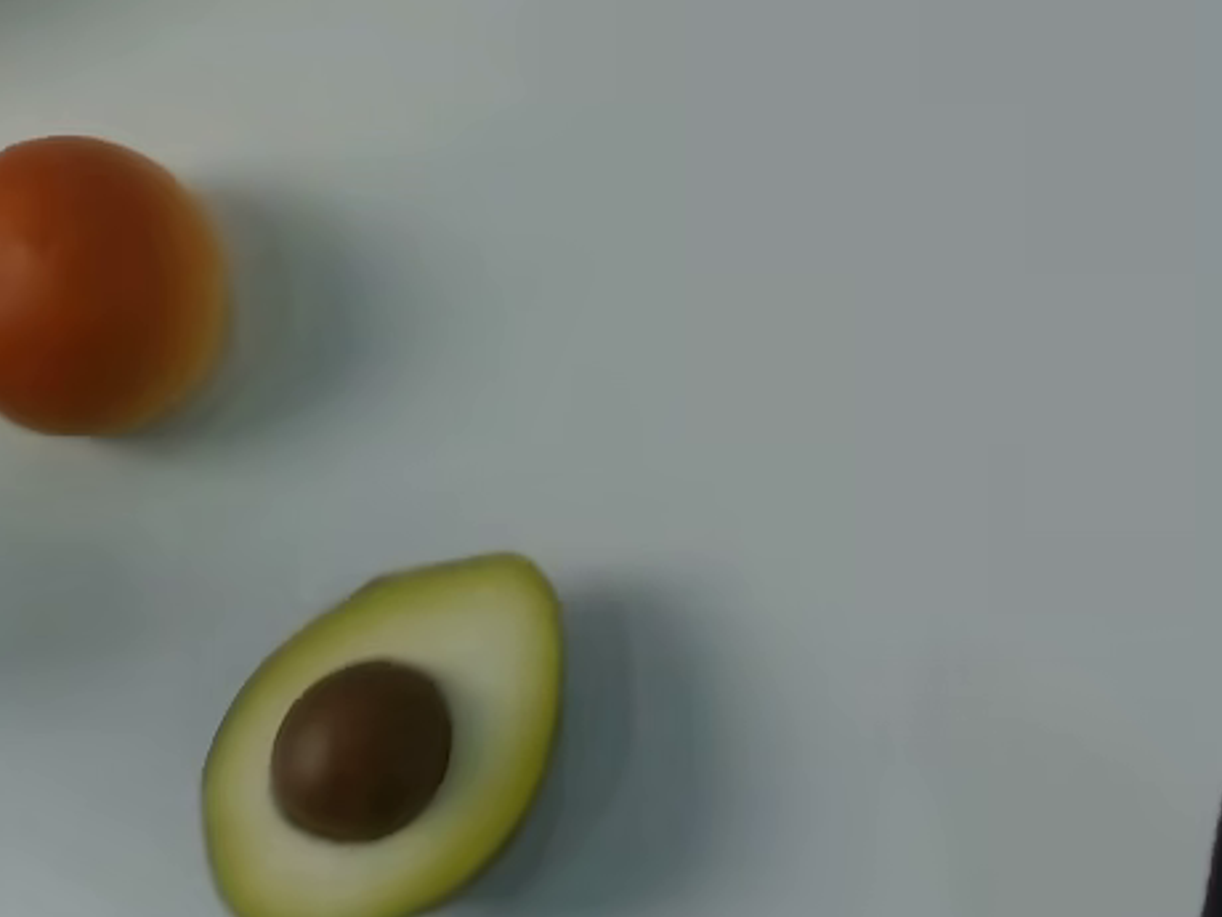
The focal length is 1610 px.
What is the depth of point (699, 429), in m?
0.380
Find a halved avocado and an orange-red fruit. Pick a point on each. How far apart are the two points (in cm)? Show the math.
Halved avocado: at (381, 748), depth ≈ 31.9 cm
Orange-red fruit: at (70, 283), depth ≈ 33.4 cm
Offset across the image ≈ 11.3 cm
Depth offset = 33.4 - 31.9 = 1.5 cm
Straight-line distance = sqrt(offset across the image^2 + depth offset^2) = sqrt(11.3^2 + 1.5^2) = 11.4 cm
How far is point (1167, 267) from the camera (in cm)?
38.4
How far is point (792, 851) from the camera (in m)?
0.358
